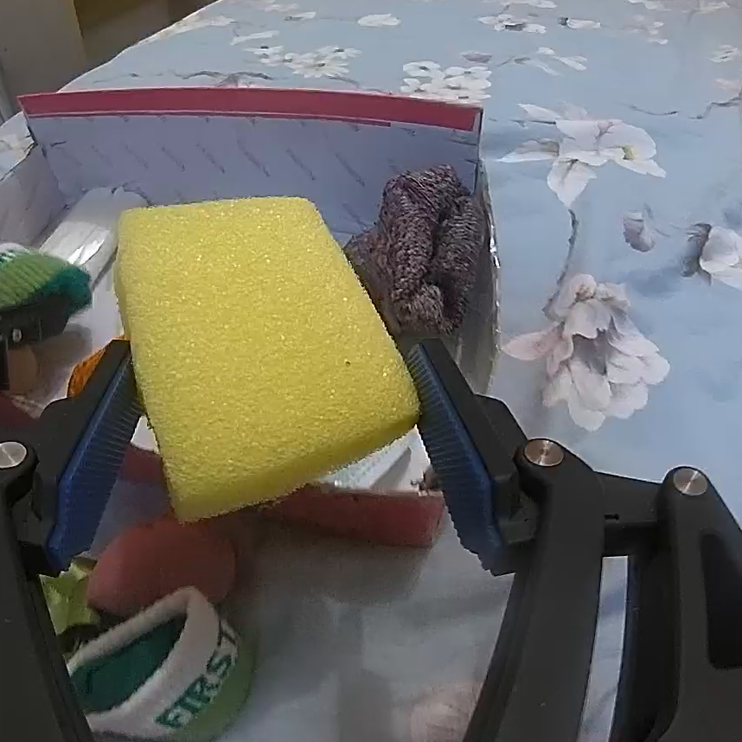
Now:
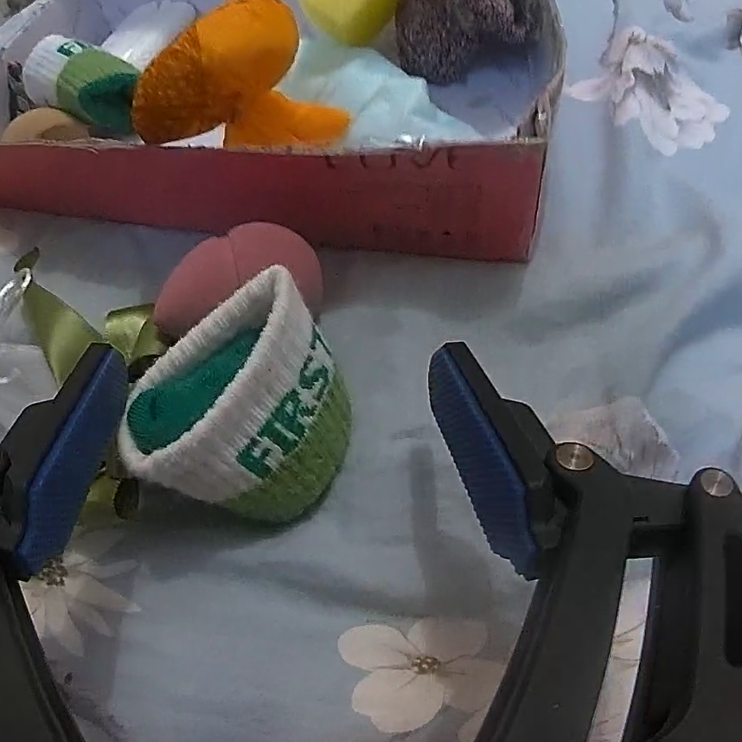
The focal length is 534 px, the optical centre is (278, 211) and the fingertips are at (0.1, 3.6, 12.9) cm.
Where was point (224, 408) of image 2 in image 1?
[144, 697]
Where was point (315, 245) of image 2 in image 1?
[231, 525]
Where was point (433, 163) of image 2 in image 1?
[340, 499]
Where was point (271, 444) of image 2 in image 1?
[182, 710]
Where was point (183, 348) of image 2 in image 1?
[110, 638]
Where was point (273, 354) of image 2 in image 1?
[184, 659]
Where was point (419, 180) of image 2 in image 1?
[328, 503]
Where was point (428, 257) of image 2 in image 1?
[335, 539]
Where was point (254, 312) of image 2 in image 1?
[170, 617]
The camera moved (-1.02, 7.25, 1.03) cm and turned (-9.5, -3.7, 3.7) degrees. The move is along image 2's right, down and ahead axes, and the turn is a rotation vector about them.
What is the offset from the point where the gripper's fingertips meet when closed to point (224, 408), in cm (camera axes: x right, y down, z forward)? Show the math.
In image 1: (144, 697)
Lens distortion: too large to triangulate
Depth by eye ≈ 10.5 cm
Right of the camera ≈ -1.1 cm
Down from the camera ≈ 4.1 cm
From the fingertips = (right, down, depth) - fingertips = (-1.1, 4.1, 10.5) - (0.1, 3.6, 12.9) = (-1.2, 0.5, -2.4) cm
Between the fingers? yes
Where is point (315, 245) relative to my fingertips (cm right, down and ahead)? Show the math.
In image 1: (231, 525)
Lens distortion: too large to triangulate
Depth by eye ≈ 18.5 cm
Right of the camera = (x - centre x) · depth / focal length = (315 - 278) · 18.5 / 534 = 1.3 cm
Down from the camera = (y - centre y) · depth / focal length = (245 - 211) · 18.5 / 534 = 1.2 cm
From the fingertips = (right, down, depth) - fingertips = (1.3, 1.2, 18.5) - (0.1, 3.6, 12.9) = (1.2, -2.4, 5.6) cm
Between the fingers? no
